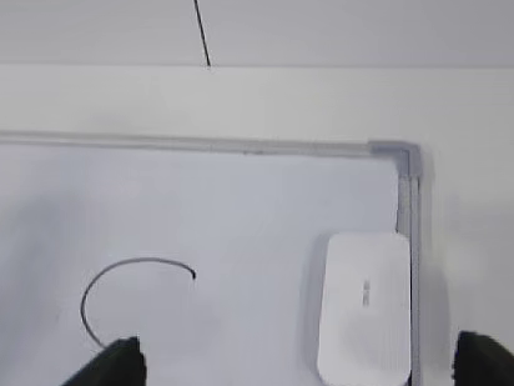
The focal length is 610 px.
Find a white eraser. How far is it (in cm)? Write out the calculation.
Pixel: (364, 322)
Edge pixels: (321, 314), (409, 314)
Size in the image = 409 - 321 = 88 px
Actual size ≈ 6.3 cm
Depth = focal length · actual size / size in the image = 610 · 6.3 / 88 = 43.7 cm
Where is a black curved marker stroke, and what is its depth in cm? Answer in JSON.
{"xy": [134, 260], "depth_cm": 50.3}
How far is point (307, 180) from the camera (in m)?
0.545
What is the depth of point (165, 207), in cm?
53.7
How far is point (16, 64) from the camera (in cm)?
70.8
